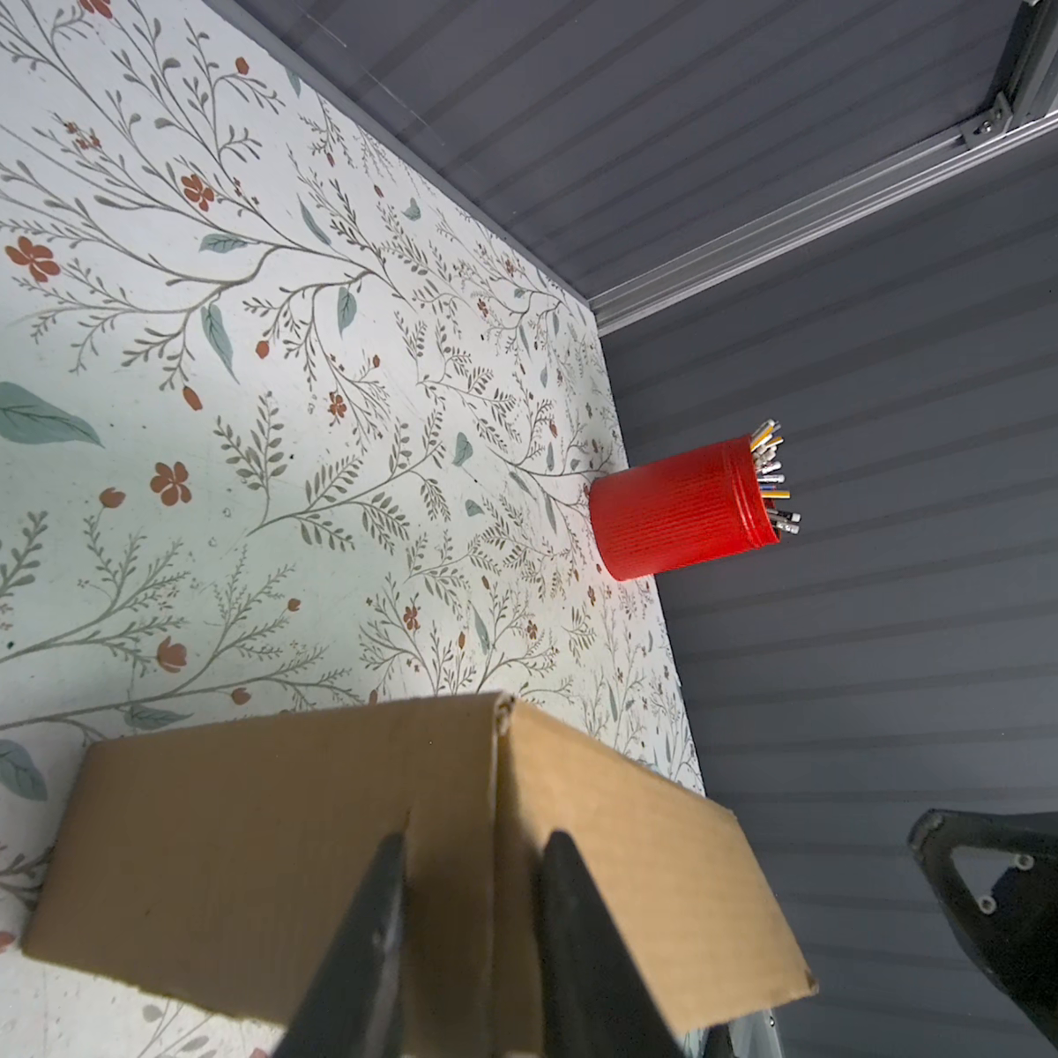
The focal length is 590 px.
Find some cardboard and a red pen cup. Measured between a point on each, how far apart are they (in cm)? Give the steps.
Cardboard: pixel (222, 828), depth: about 13.0 cm
Red pen cup: pixel (675, 512), depth: about 54.7 cm
Gap in the image plane: about 25.4 cm
Depth gap = 54.7 - 13.0 = 41.7 cm
Distance = sqrt(gap in the image plane^2 + depth gap^2) = sqrt(25.4^2 + 41.7^2) = 48.8 cm
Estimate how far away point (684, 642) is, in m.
0.789
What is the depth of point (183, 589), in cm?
22.1
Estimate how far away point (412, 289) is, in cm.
40.5
